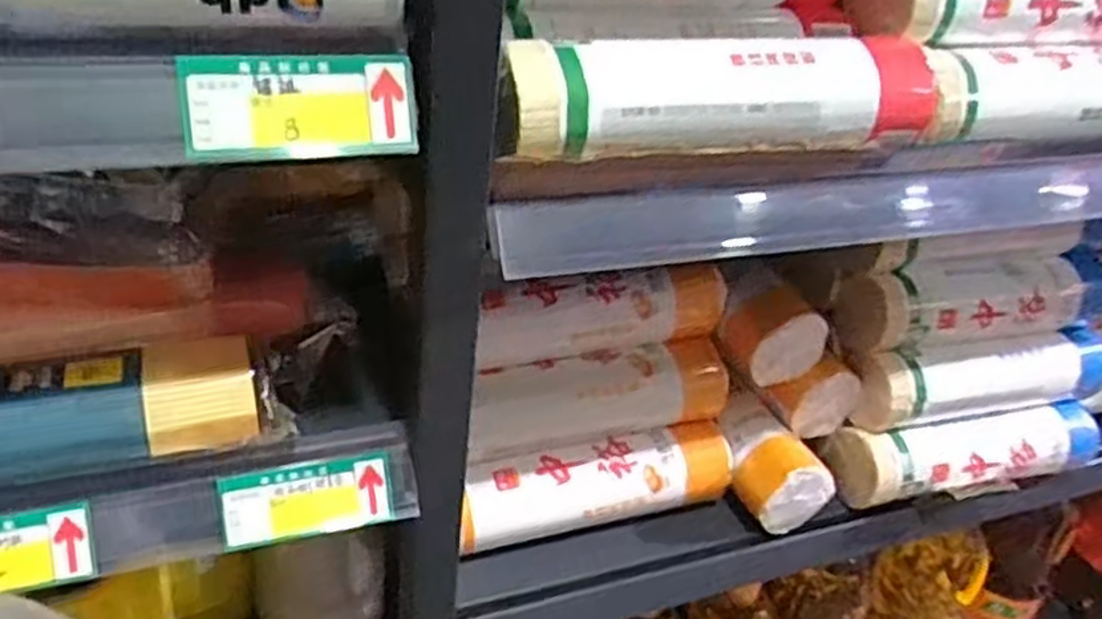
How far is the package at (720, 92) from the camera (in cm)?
44.2
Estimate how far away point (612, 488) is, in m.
0.641
